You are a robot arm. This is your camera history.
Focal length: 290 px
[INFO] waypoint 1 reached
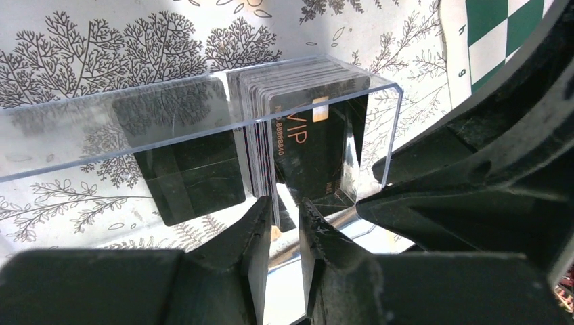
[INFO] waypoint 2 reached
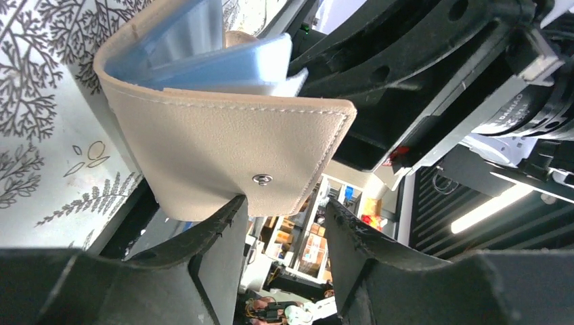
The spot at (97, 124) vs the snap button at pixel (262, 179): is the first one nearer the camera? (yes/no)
yes

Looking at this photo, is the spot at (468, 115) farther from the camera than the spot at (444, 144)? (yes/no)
no

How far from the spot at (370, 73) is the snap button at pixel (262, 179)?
About 64 mm, straight-line.

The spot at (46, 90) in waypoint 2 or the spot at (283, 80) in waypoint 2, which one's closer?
Should be the spot at (46, 90) in waypoint 2.

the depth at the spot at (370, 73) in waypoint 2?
The spot at (370, 73) in waypoint 2 sits about 124 mm away.

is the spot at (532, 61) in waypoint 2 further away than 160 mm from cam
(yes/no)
no

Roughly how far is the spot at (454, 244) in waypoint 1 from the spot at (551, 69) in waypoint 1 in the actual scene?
The distance is about 74 mm.

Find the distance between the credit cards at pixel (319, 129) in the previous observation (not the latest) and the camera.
I'd estimate 142 mm.

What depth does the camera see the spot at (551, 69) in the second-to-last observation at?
Roughly 94 mm from the viewpoint.

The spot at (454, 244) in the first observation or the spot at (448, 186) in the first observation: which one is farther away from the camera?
The spot at (454, 244) in the first observation is more distant.

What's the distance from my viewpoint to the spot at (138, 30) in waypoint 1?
Roughly 129 mm from the viewpoint.

